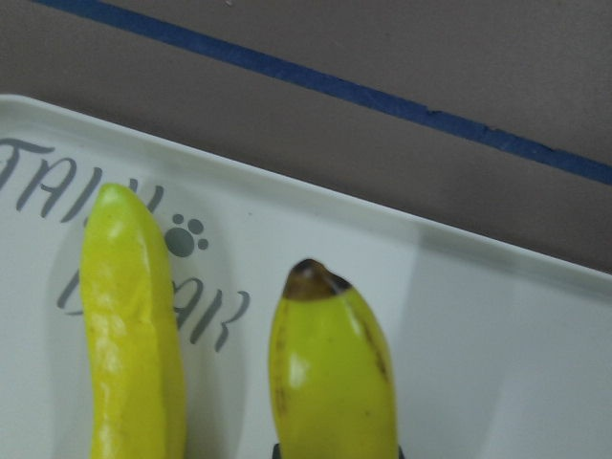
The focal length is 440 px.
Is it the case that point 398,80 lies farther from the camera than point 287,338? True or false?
True.
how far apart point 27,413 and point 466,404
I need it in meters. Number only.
0.199
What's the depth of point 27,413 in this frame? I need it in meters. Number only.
0.195
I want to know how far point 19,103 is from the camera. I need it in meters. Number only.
0.194
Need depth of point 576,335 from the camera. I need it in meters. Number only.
0.216
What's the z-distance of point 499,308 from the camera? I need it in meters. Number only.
0.214
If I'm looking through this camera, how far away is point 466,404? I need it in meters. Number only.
0.210
